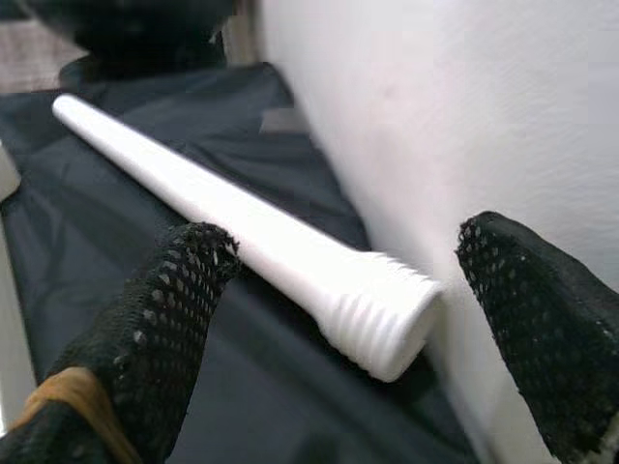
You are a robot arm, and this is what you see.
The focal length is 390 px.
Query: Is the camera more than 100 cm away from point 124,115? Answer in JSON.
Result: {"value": false}
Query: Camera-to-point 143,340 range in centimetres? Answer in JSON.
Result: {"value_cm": 6.0}
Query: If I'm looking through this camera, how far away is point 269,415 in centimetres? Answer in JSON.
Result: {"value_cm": 16.9}
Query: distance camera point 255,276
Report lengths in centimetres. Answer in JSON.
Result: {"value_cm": 23.6}
